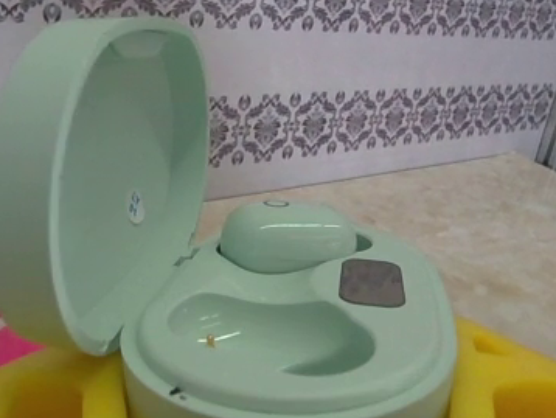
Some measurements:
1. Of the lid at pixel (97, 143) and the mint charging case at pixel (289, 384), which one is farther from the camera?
the lid
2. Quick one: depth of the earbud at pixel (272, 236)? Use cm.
9.0 cm
